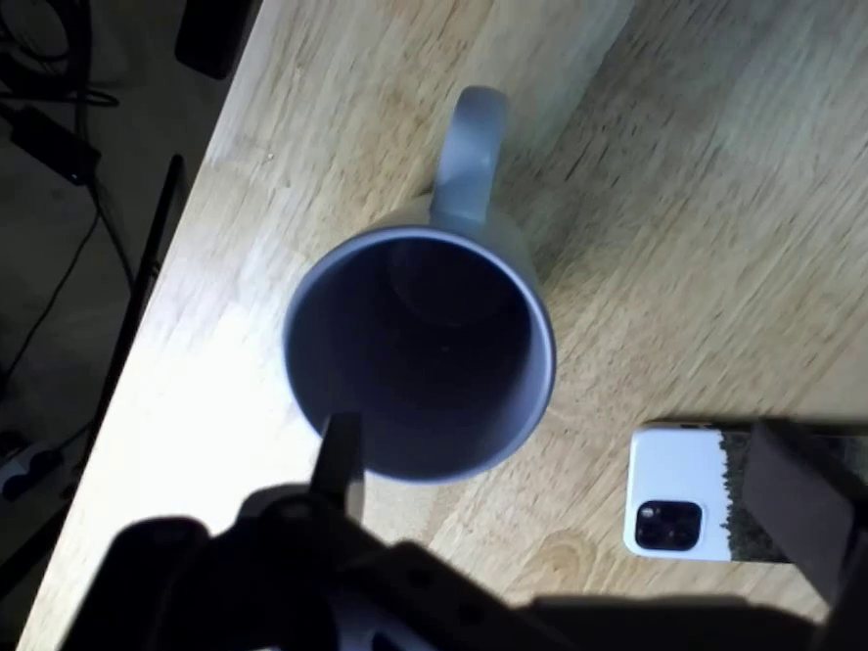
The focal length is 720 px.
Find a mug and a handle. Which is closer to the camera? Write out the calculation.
Mug: at (419, 346), depth ≈ 32.1 cm
Handle: at (480, 116), depth ≈ 21.6 cm
Compare the depths: 21.6 < 32.1
Closer to the camera: handle
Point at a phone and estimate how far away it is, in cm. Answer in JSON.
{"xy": [689, 520], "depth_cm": 36.0}
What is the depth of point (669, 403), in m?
0.349
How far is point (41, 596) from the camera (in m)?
0.452
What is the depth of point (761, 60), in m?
0.289
